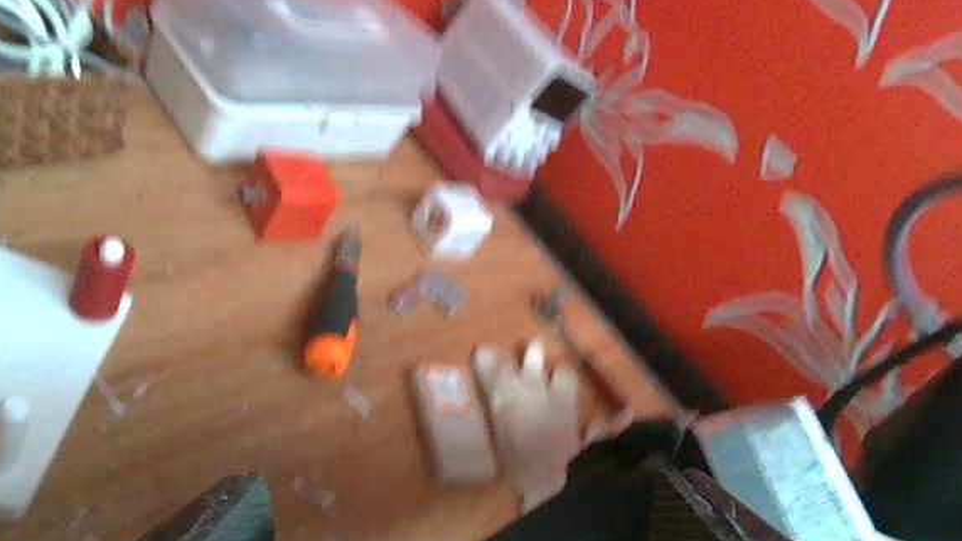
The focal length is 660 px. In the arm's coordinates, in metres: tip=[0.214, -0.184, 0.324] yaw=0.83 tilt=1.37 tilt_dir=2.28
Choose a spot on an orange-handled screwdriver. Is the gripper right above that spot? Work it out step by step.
Orange-handled screwdriver: pixel (332, 329)
Spot straight below the gripper: below the image
Gap right in the image ≈ 0.049 m
Gap up in the image ≈ 0.305 m
Image right, in the arm's axes = (cos(yaw), sin(yaw)) = (cos(0.83), sin(0.83)) = (0.675, 0.738)
Image up, in the arm's axes = (-sin(yaw), cos(yaw)) = (-0.738, 0.675)
Move = gap right · image right + gap up · image up = 0.049 · (0.675, 0.738) + 0.305 · (-0.738, 0.675) = (-0.192, 0.242) m
Target = tip + move = (0.214, -0.184) + (-0.192, 0.242) = (0.022, 0.058) m
Length of the move = √((-0.192)² + 0.242²) = 0.309 m
Lined up (within 0.02 m)? 0.309 ≥ 0.02, so no
